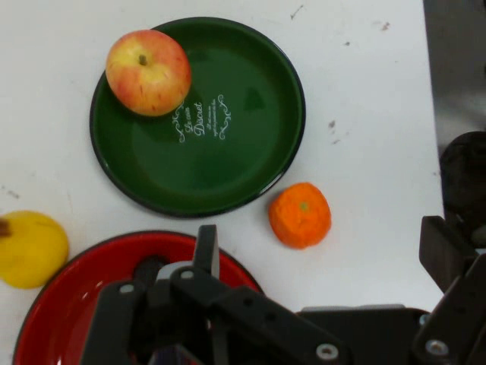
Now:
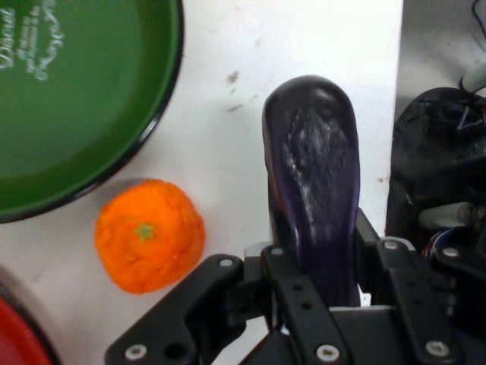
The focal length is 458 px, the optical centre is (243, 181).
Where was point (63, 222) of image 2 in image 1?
[245, 217]
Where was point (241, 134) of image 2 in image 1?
[342, 156]
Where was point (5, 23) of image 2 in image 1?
[198, 111]
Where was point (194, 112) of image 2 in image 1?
[312, 146]
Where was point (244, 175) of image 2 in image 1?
[348, 179]
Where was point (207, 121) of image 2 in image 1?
[321, 150]
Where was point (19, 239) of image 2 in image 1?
[221, 230]
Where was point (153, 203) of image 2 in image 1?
[306, 190]
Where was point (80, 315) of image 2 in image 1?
[263, 271]
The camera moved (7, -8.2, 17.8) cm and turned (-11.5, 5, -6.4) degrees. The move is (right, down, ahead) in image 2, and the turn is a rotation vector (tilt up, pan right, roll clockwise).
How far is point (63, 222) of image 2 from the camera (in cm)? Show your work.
In image 1: (245, 217)
Lens distortion: small
With the camera's turn undone = (245, 217) rotated by (11.5, -5, 6.4) degrees = (206, 123)
Parallax in x = 206 - 63 = 143 px
Pixels from centre = 206 - 243 = -37 px
Depth = (focal length · move right - pixels from centre · move ahead) / parallax = (458 · 7 - (-37) · 17.8) / 143 = (3206 - (-658.6)) / 143 = 3864.6 / 143 = 27.0 cm
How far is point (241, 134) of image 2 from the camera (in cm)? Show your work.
In image 1: (342, 156)
Lens distortion: small
With the camera's turn undone = (342, 156) rotated by (11.5, -5, 6.4) degrees = (310, 72)
Parallax in x = 310 - 241 = 69 px
Pixels from centre = 310 - 243 = 67 px
Depth = (focal length · move right - pixels from centre · move ahead) / parallax = (458 · 7 - 67 · 17.8) / 69 = (3206 - 1192.6) / 69 = 2013.4 / 69 = 29.2 cm
